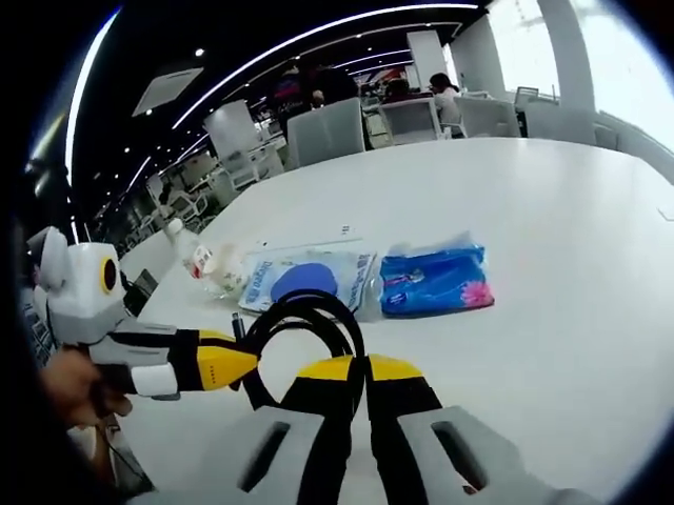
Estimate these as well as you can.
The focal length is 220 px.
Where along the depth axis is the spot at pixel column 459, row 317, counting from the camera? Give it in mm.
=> 231 mm
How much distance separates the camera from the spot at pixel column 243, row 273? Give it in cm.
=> 35.0 cm
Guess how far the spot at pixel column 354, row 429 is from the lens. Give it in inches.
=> 6.6 in
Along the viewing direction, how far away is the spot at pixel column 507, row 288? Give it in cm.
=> 23.4 cm
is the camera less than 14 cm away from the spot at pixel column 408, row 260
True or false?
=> false
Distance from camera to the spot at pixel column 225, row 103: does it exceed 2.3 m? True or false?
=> true
